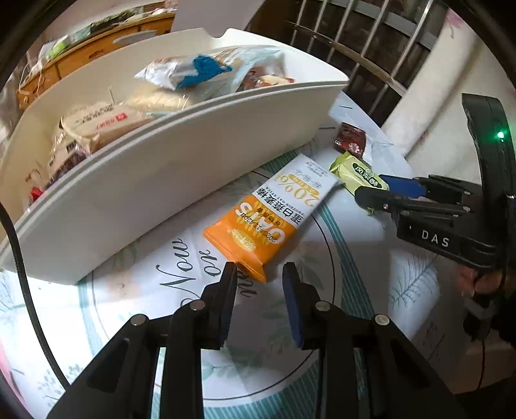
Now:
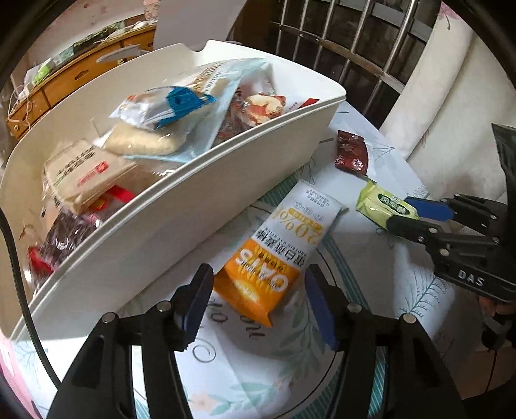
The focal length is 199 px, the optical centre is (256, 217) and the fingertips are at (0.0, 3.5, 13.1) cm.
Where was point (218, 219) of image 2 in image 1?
[222, 174]
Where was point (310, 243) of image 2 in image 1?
[307, 205]
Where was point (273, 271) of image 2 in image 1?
[271, 225]
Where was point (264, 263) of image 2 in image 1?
[262, 217]
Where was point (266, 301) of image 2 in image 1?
[262, 252]
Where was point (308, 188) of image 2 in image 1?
[308, 160]
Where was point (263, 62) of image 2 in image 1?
[276, 50]
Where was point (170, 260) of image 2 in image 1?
[172, 208]
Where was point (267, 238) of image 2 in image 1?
[267, 196]
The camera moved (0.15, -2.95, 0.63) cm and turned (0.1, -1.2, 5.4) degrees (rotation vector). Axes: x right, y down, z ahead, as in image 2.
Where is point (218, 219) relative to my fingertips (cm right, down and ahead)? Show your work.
In image 1: (222, 174)
Lens distortion: small
Corrected for the turn = (222, 174) rotated by (-0.1, 1.2, -5.4) degrees = (222, 178)
Shift in y = 178 − 219 = -41 px
Pixels from centre = 178 − 217 = -39 px
Depth = (focal length × move down − pixels from centre × move ahead) ÷ shift = (199 × (-2.95) − (-39) × 0.63) ÷ (-41) = (-587.05 − (-24.57)) ÷ (-41) = -562.48 ÷ (-41) = 13.7 cm
Right of the camera = (x − centre x) × depth ÷ focal length = (218 − 256) × 13.7 ÷ 199 = -2.6 cm
Down from the camera = (y − centre y) × depth ÷ focal length = (219 − 217) × 13.7 ÷ 199 = 0.1 cm
Offset = (right, down, depth) − fingertips = (-2.6, 0.1, 13.7) − (0.0, 3.5, 13.1) = (-2.6, -3.4, 0.6) cm
Would closing now pinch that exact spot? no
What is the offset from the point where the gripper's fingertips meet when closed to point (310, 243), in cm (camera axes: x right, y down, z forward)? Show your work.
In image 1: (307, 205)
Lens distortion: small
Corrected for the turn = (307, 205) rotated by (-0.1, 1.2, -5.4) degrees = (310, 200)
Shift in y = 200 − 243 = -43 px
Pixels from centre = 200 − 217 = -17 px
Depth = (focal length × move down − pixels from centre × move ahead) ÷ shift = (199 × (-2.95) − (-17) × 0.63) ÷ (-43) = (-587.05 − (-10.71)) ÷ (-43) = -576.34 ÷ (-43) = 13.4 cm
Right of the camera = (x − centre x) × depth ÷ focal length = (310 − 256) × 13.4 ÷ 199 = 3.6 cm
Down from the camera = (y − centre y) × depth ÷ focal length = (243 − 217) × 13.4 ÷ 199 = 1.8 cm
Offset = (right, down, depth) − fingertips = (3.6, 1.8, 13.4) − (0.0, 3.5, 13.1) = (3.6, -1.7, 0.3) cm
Would closing now pinch that exact spot? maybe
